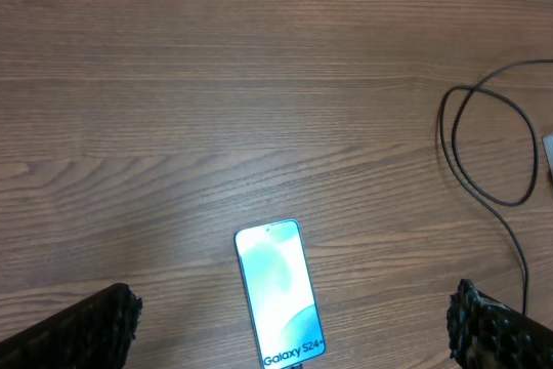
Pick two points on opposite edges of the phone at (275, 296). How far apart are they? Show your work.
True span ≈ 7.5 cm
Opposite edges: (248, 302), (312, 288)
Span in pixels = √((312 − 248)² + (302 − 288)²) = 66 px
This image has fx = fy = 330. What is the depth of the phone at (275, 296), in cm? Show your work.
Depth = focal length × true span / span in pixels = 330 × 7.5 / 66 = 37.5 cm
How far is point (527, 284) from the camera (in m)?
0.492
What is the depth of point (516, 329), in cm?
7.0
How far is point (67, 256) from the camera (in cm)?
32.6
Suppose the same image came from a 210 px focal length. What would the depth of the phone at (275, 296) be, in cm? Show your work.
Depth = focal length × true span / span in pixels = 210 × 7.5 / 66 = 23.9 cm
